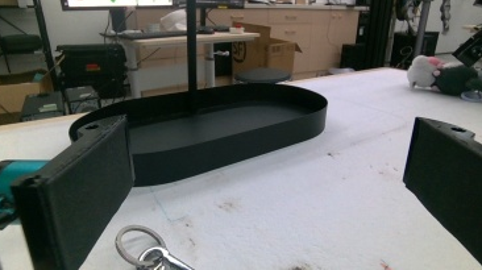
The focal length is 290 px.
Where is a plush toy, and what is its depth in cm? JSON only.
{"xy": [453, 79], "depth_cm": 47.8}
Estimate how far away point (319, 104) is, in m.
0.38
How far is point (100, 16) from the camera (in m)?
2.67
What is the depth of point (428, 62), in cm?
49.9
